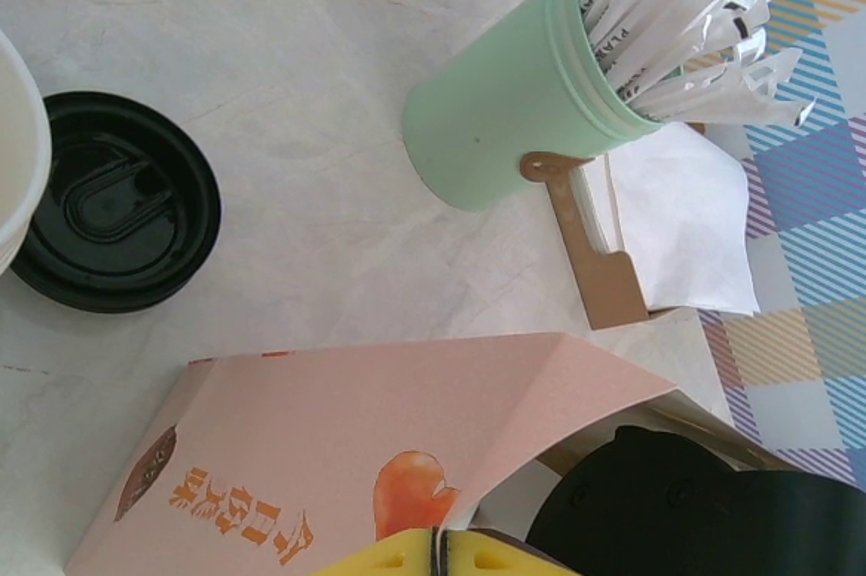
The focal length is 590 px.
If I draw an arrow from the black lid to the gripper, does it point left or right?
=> Right.
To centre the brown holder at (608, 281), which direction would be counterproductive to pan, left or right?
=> Left.
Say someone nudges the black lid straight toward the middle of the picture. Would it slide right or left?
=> Right.
